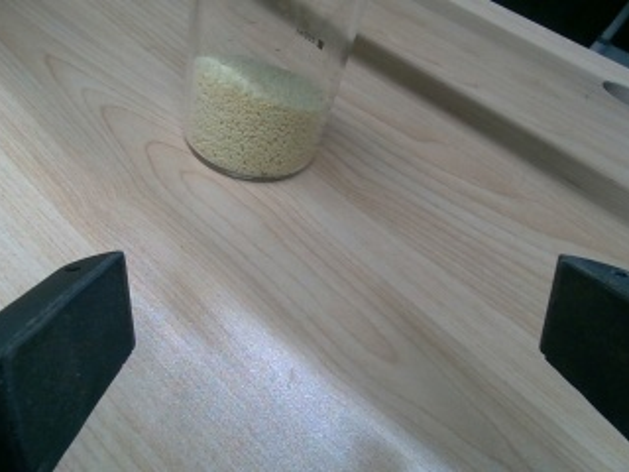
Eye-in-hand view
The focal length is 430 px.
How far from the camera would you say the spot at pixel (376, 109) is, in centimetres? Approx. 23.6 cm
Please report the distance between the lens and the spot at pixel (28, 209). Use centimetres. Approx. 13.3 cm
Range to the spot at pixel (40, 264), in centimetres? Approx. 12.1 cm
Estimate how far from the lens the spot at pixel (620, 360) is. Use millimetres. Approx. 68 mm
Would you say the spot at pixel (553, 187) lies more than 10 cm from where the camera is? Yep
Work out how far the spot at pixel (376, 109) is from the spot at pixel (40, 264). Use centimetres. Approx. 18.0 cm
